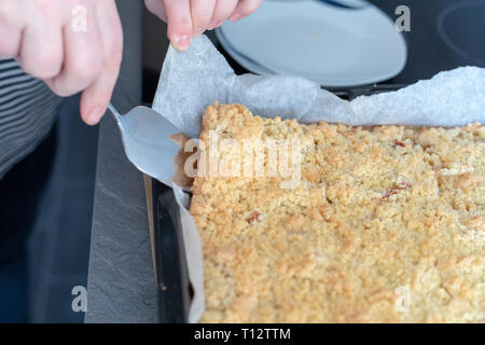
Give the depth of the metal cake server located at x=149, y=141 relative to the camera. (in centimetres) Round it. 62 cm from the camera.
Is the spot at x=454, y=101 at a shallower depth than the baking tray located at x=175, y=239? no
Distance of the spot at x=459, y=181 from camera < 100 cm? yes
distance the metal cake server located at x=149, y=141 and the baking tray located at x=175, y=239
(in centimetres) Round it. Just about 9 cm.
